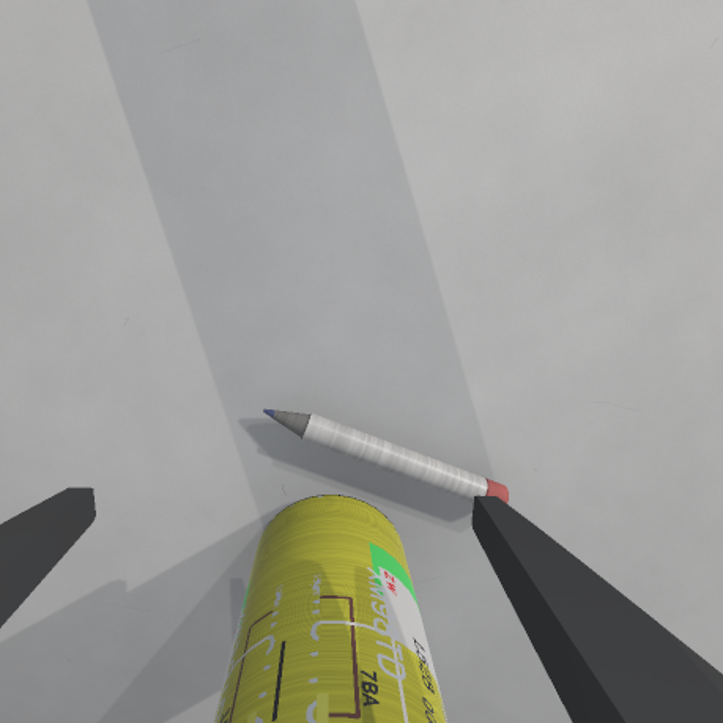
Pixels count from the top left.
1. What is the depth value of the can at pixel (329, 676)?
107 millimeters
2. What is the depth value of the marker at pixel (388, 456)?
181 millimeters
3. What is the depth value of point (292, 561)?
152 millimeters
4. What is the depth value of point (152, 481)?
189 millimeters
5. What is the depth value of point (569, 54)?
164 millimeters
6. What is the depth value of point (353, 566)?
148 millimeters
